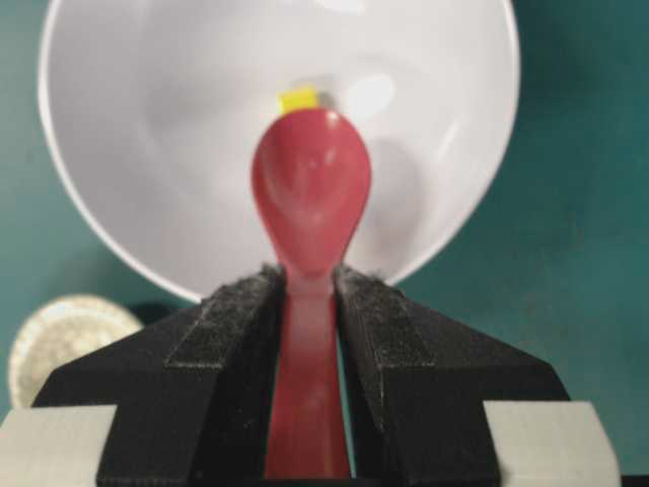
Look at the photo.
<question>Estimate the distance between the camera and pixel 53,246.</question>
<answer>29.3 cm.</answer>
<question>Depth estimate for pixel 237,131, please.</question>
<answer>27.4 cm.</answer>
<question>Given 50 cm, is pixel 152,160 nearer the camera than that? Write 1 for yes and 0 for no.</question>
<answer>1</answer>
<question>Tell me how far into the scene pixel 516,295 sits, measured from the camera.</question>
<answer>27.6 cm.</answer>
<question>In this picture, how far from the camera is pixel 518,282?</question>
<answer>27.5 cm.</answer>
